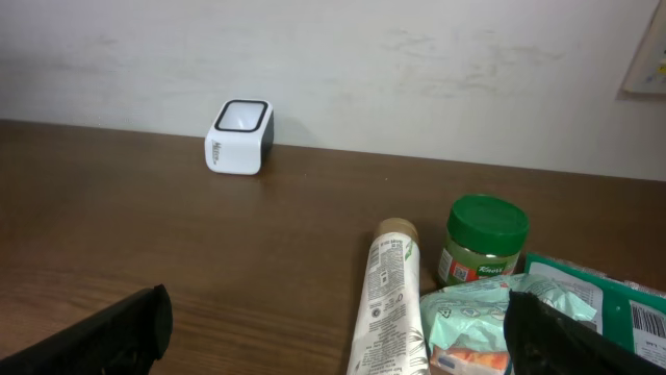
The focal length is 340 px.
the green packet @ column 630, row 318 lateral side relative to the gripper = right
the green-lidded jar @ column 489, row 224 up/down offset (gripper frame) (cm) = down: 7.9
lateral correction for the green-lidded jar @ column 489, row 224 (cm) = right: 13.6
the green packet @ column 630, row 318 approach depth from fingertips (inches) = 5.8
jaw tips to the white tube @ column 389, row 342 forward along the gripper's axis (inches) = 4.0
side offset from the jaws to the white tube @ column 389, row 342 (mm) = right: 42
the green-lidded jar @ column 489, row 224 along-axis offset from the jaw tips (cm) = 18.0
